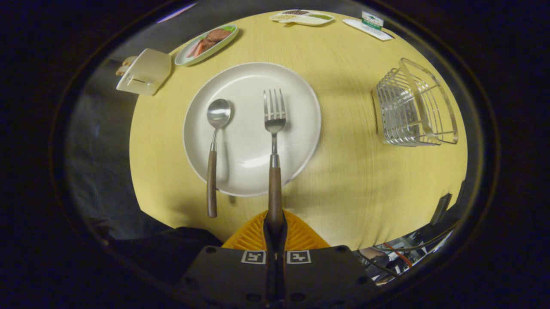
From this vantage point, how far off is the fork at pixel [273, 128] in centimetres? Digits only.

15.1

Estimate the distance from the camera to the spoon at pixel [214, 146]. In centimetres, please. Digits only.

18.5

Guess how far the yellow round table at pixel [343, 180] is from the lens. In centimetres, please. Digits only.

17.8

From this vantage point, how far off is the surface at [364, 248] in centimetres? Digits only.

17.0

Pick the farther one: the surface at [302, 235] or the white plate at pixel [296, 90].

white plate at pixel [296, 90]

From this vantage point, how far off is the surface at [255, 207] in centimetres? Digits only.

20.4

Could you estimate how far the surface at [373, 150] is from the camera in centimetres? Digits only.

16.8

